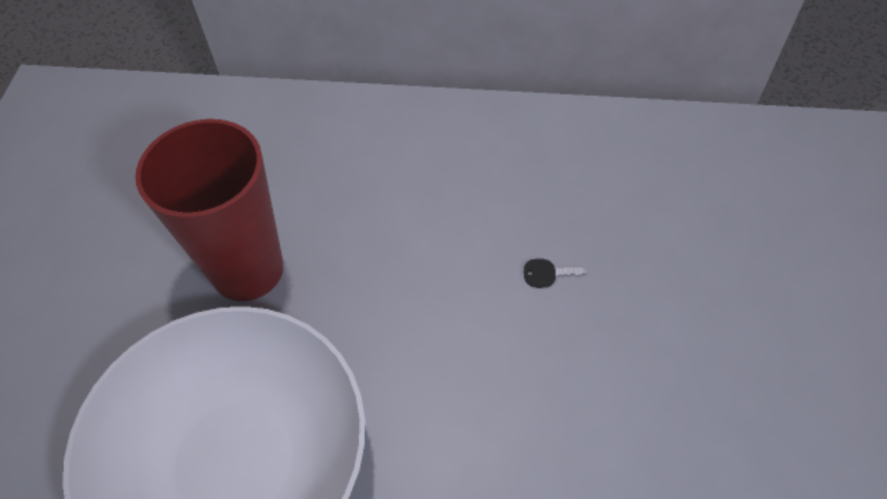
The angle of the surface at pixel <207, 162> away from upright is 6°.
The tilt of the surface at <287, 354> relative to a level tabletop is 48°.
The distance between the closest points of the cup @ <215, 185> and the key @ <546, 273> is 17 cm.
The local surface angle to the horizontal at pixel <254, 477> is 0°.
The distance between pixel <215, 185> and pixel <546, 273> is 23 cm.
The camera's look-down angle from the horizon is 57°.
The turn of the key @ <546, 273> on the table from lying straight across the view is 1°.
